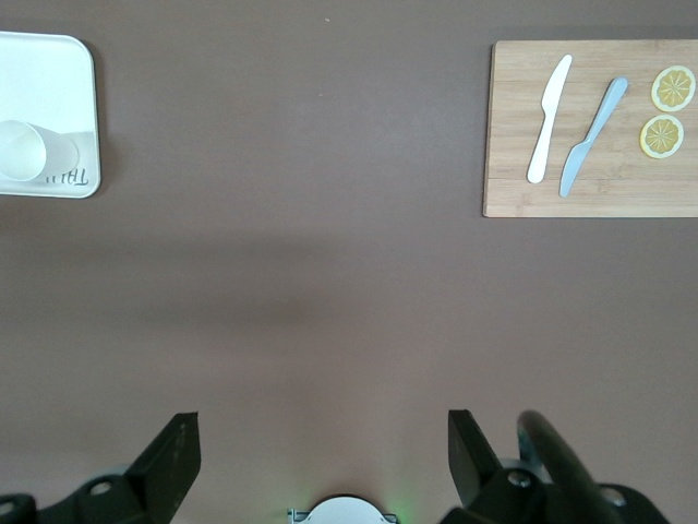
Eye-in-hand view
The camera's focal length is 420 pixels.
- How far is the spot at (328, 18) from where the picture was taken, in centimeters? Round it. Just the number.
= 57
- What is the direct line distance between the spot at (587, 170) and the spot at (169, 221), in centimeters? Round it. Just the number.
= 61
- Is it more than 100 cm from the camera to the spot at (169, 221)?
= no
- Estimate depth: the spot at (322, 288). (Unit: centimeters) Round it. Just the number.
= 65
